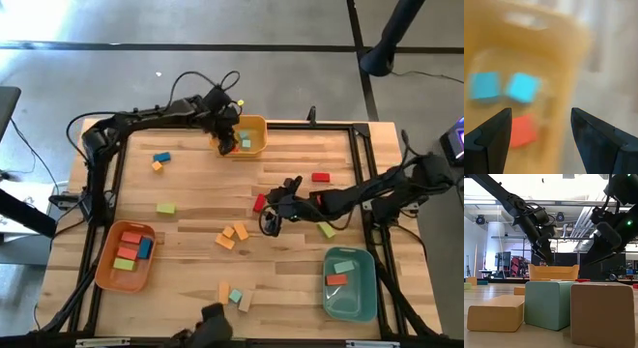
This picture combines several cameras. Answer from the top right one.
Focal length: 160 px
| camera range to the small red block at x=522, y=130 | 0.162 metres. |
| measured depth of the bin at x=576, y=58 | 0.177 metres. |
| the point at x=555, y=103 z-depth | 0.209 metres. |
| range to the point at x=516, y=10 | 0.168 metres. |
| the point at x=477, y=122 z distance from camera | 0.179 metres. |
